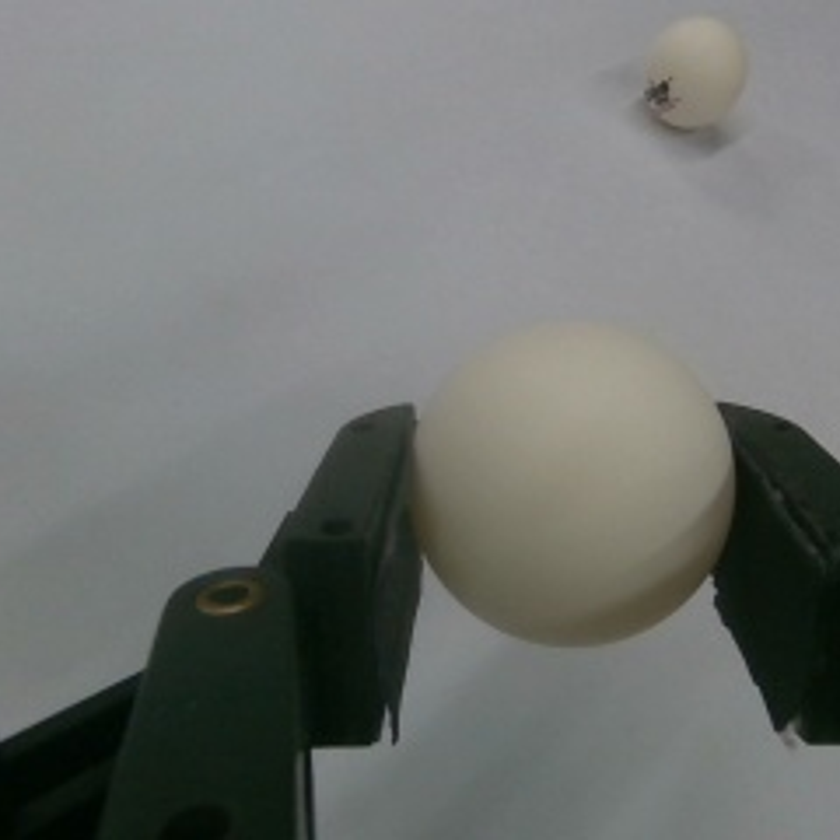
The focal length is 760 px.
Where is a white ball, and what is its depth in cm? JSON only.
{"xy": [575, 481], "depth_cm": 6.9}
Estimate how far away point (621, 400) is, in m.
0.072
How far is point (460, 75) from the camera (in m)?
0.294
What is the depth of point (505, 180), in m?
0.265
